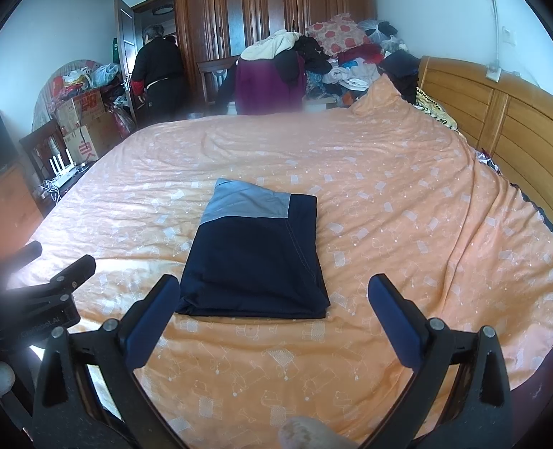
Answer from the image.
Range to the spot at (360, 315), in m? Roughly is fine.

0.33 meters.

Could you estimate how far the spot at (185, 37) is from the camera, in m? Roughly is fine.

1.44 meters.

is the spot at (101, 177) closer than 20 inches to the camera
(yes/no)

No.

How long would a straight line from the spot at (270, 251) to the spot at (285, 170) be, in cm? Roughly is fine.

36 centimeters.

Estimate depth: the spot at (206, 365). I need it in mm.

265 millimeters.

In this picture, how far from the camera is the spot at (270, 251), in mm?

404 millimeters.

